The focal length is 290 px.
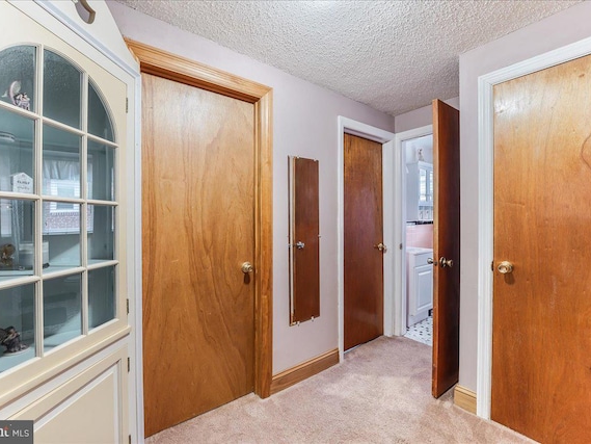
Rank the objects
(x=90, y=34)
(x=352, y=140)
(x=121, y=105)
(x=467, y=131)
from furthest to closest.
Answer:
(x=352, y=140), (x=467, y=131), (x=121, y=105), (x=90, y=34)

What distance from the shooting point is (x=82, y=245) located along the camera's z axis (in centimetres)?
114

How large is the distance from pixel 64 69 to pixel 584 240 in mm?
2419

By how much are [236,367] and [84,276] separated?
119cm

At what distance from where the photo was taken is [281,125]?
205cm

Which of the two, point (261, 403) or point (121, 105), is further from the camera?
point (261, 403)

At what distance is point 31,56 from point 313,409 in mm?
2197

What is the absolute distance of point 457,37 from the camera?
1698 millimetres

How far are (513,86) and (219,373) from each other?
8.15ft

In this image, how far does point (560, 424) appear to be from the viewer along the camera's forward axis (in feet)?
5.01

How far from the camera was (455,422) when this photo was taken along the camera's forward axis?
1.72 m

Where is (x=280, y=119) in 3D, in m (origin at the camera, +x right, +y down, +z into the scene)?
(-0.10, -0.73, 2.05)

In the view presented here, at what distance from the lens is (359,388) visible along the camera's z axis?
2.08 metres

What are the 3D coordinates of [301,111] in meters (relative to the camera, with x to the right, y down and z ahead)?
(0.05, -0.83, 2.18)

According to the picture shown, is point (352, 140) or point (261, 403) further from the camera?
point (352, 140)

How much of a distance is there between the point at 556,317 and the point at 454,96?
73.4 inches

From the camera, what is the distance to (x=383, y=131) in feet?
9.38

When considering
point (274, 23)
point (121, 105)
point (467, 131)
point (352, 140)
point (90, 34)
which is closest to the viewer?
point (90, 34)

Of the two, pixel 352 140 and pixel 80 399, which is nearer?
pixel 80 399

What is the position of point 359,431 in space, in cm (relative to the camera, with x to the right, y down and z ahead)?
(37, 120, 166)

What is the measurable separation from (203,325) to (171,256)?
0.48 metres

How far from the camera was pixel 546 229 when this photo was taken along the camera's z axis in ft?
5.09

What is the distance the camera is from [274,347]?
2032 mm
